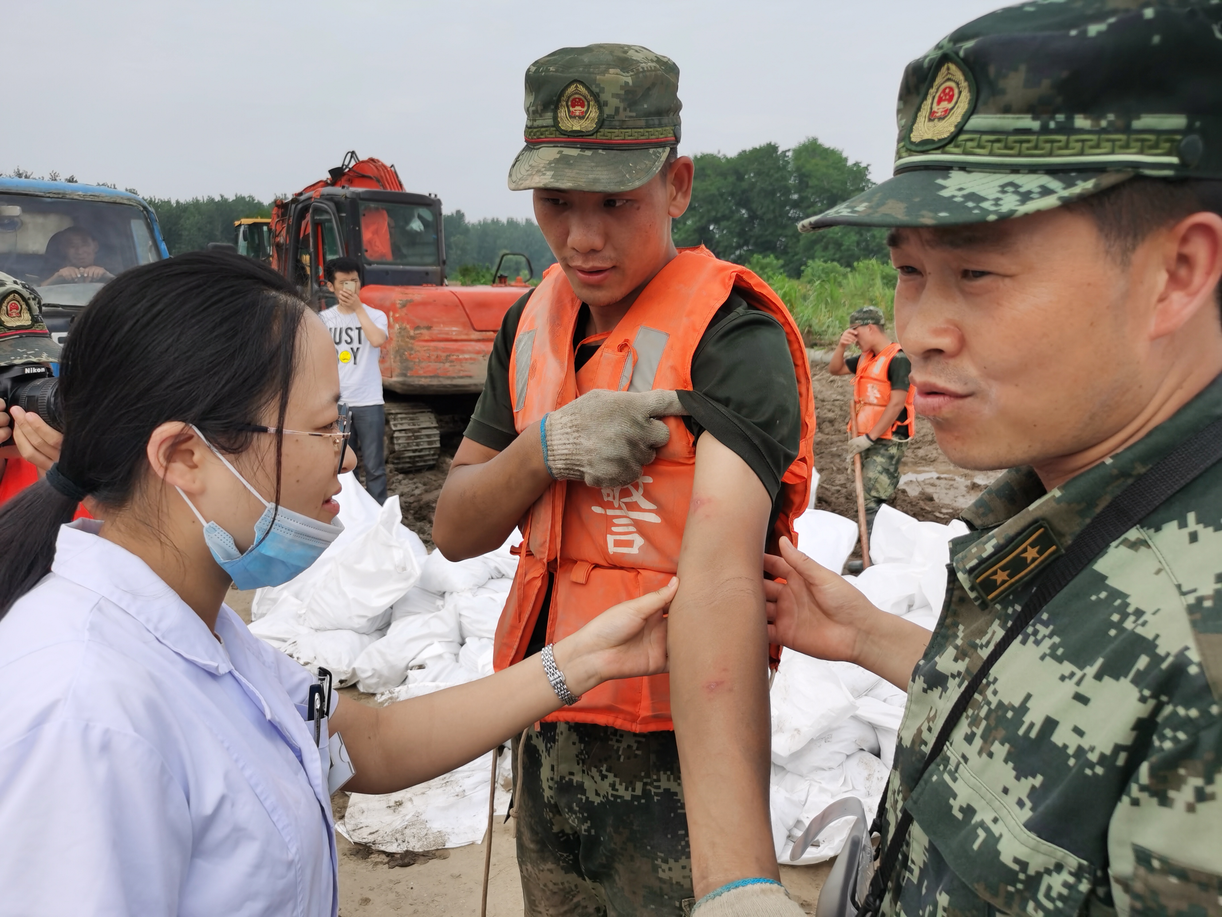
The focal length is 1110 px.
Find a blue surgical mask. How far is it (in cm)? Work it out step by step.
Location: (268, 544)
Opposite edges: (175, 488), (317, 558)
Apparent size = sqrt((317 - 175)**2 + (558 - 488)**2) = 158 px
Real size ~ 16.1 cm
Depth = focal length * real size / apparent size = 1110 * 16.1 / 158 = 113.1 cm
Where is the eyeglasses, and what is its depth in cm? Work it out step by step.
Location: (333, 435)
Opposite edges: (239, 427), (351, 434)
Apparent size = sqrt((351 - 239)**2 + (434 - 427)**2) = 112 px
Real size ~ 11.8 cm
Depth = focal length * real size / apparent size = 1110 * 11.8 / 112 = 116.9 cm
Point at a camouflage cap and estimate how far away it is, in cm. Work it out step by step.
Location: (598, 119)
Opposite edges: (510, 174), (678, 69)
Apparent size = sqrt((678 - 510)**2 + (174 - 69)**2) = 198 px
Real size ~ 22.1 cm
Depth = focal length * real size / apparent size = 1110 * 22.1 / 198 = 123.9 cm
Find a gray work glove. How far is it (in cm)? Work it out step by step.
Location: (607, 435)
Opposite edges: (544, 459), (682, 407)
Apparent size = sqrt((682 - 544)**2 + (459 - 407)**2) = 147 px
Real size ~ 15.5 cm
Depth = focal length * real size / apparent size = 1110 * 15.5 / 147 = 117.0 cm
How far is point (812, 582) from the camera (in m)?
1.217
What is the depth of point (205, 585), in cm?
109.7
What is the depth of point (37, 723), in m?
0.863
